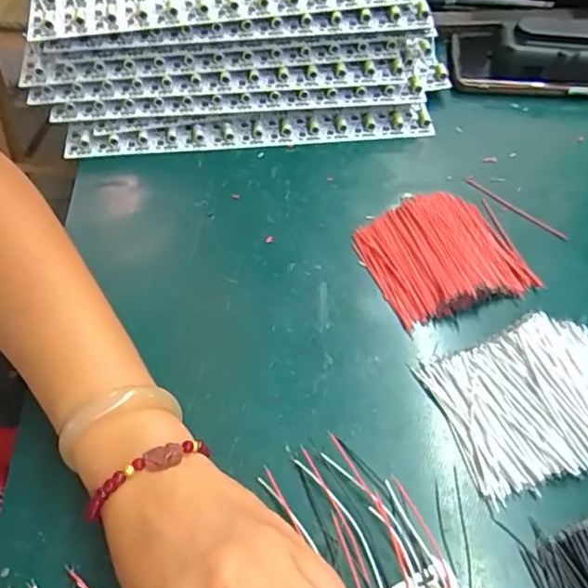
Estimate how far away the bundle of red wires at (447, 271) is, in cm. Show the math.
Edge pixels: (406, 198), (474, 306)
Real span ≈ 8.5 cm
Span in the image = √((474 − 406)² + (306 − 198)²) = 128 px
Focal length ≈ 550 px
Distance from the camera = focal length × real span / span in the image = 550 × 8.5 / 128 = 36.5 cm
